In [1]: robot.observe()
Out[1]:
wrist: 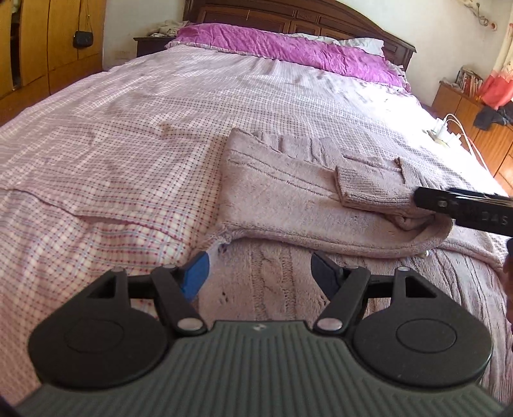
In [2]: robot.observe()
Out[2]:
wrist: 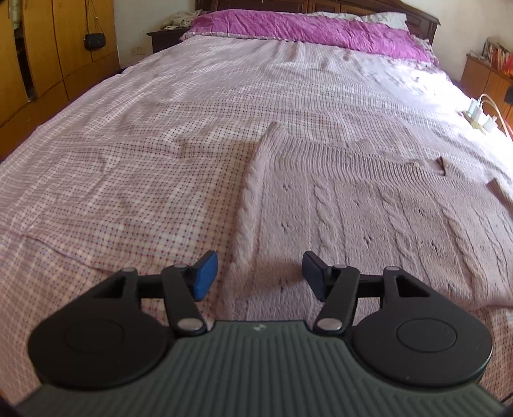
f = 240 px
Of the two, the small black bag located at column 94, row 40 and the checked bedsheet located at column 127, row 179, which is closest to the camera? checked bedsheet
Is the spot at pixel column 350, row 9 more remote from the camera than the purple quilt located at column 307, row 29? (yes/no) Yes.
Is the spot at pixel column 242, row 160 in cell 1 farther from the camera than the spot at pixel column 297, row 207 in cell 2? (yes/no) Yes.
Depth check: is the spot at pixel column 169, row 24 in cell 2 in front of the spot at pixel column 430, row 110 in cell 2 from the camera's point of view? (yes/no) No.
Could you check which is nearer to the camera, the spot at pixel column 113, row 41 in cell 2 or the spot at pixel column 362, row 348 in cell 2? spot at pixel column 362, row 348 in cell 2
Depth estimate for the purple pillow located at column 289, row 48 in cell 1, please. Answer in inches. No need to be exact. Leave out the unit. 49
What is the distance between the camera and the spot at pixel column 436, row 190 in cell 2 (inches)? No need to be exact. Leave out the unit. 10
